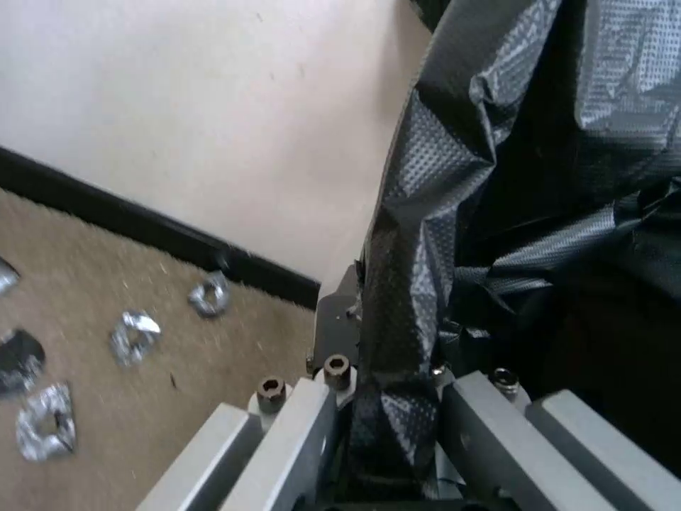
The distance from the camera to point <147, 443> exceeds that to point <54, 35> by 62 millimetres.
The distance between the lens and point <18, 319> is 401 millimetres.
Relative to the camera, point <303, 67> sits at a depth of 363 millimetres.
Along the camera's viewing axis, point <191, 328> is 495 millimetres out.
